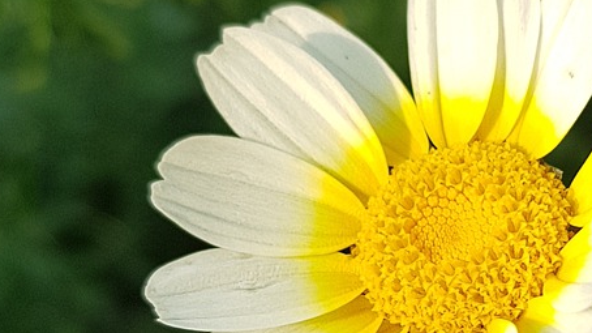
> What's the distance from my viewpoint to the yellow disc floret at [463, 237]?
17.6 centimetres
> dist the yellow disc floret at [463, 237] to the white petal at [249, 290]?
2.0 centimetres
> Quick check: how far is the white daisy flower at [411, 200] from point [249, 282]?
1.6 centimetres
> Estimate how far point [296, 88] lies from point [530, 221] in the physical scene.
2.6 centimetres
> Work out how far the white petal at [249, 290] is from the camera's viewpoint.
18.0 centimetres
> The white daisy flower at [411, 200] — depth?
18.2 centimetres
